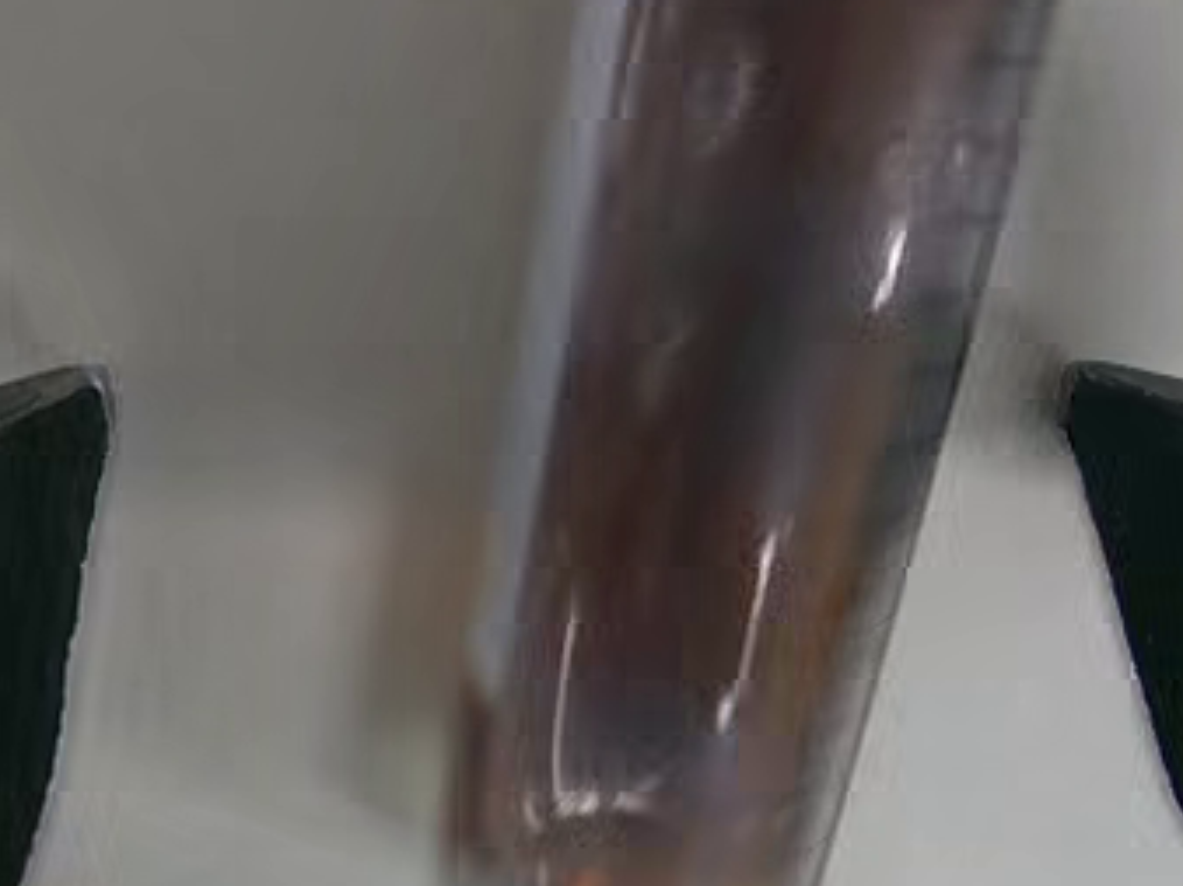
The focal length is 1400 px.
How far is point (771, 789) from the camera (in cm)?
9.4
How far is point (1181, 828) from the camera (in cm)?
9.7
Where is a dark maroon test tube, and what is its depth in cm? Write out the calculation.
Position in the image: (810, 253)
Opposite edges: (546, 202), (992, 266)
Size in the image = sqrt((992 - 546)^2 + (266 - 202)^2) = 451 px
Actual size: about 2.8 cm
Depth = focal length * actual size / size in the image = 1400 * 2.8 / 451 = 8.7 cm
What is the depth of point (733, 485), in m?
0.09
